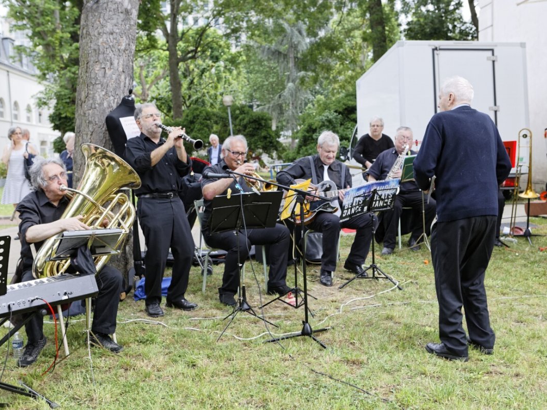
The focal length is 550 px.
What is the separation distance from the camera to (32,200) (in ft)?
13.5

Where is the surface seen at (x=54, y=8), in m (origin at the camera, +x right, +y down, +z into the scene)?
(-6.92, -6.21, 17.55)

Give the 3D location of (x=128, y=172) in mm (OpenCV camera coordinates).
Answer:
(-1140, -258, 4360)

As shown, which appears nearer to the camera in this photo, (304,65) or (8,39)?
(304,65)

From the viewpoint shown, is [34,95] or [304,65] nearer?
[304,65]

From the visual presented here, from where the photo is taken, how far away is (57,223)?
3.86m

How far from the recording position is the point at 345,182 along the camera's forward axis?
6650 millimetres

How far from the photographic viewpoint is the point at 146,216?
5082 millimetres

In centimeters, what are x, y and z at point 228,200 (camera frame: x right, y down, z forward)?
(-37, -3, 458)

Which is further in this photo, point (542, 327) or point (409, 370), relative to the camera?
point (542, 327)

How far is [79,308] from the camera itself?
5032mm

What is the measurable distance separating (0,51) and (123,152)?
1608 inches

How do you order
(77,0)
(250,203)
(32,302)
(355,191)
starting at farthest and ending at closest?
(77,0), (355,191), (250,203), (32,302)

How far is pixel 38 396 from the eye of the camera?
3.43 metres

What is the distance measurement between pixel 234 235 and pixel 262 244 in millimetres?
375

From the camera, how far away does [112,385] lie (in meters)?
3.62

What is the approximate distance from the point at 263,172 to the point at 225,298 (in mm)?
20098

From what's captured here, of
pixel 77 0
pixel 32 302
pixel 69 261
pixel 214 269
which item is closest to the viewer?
pixel 32 302

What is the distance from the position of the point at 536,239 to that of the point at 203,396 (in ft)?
21.7

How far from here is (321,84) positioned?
33.5 m

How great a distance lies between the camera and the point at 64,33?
1797 cm

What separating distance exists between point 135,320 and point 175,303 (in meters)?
0.52

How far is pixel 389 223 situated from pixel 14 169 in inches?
240
